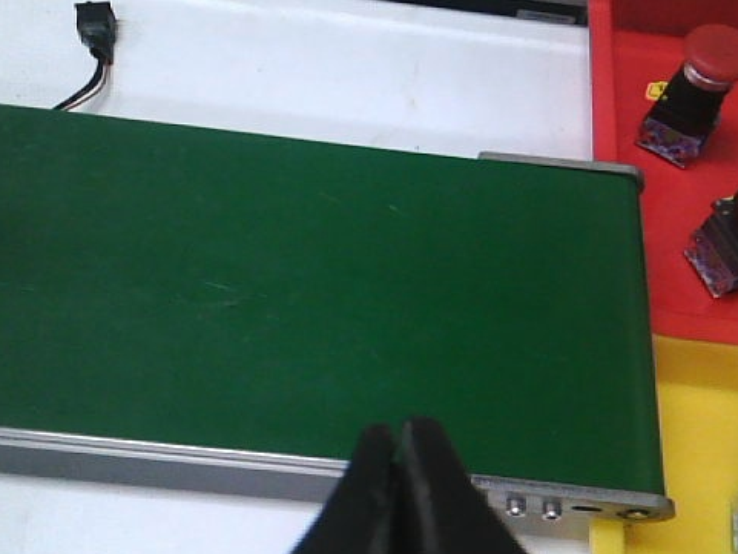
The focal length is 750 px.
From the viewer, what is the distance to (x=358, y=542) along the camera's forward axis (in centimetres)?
8.0

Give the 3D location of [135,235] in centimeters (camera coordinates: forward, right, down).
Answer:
(32.5, -9.8, -1.8)

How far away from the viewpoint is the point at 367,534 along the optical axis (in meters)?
0.08

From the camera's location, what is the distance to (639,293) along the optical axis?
0.32m

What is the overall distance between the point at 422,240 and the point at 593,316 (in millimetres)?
79

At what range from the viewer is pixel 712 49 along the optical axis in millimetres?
379

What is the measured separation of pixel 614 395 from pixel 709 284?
0.13m

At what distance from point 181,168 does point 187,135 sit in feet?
0.06

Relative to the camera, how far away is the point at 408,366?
302 millimetres

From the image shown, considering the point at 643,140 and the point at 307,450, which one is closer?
the point at 307,450

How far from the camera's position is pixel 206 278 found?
31.7 centimetres

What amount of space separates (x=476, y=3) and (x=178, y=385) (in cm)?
33.6

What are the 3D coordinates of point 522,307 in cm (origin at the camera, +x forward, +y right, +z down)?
(31.6, 6.5, 1.3)

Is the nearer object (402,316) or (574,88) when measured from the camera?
(402,316)

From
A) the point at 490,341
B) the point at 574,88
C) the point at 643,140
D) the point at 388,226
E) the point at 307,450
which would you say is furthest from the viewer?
the point at 574,88

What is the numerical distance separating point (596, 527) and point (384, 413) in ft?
0.34

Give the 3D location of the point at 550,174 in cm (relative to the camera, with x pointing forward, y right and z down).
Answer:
(34.8, 8.4, -4.8)

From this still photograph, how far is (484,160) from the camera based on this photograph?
1.152ft

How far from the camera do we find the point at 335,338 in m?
0.31

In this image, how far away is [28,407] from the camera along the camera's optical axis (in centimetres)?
28.8

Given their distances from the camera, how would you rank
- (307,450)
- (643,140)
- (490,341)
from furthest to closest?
(643,140)
(490,341)
(307,450)

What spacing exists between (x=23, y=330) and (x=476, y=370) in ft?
0.58

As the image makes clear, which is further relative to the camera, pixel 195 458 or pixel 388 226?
pixel 388 226
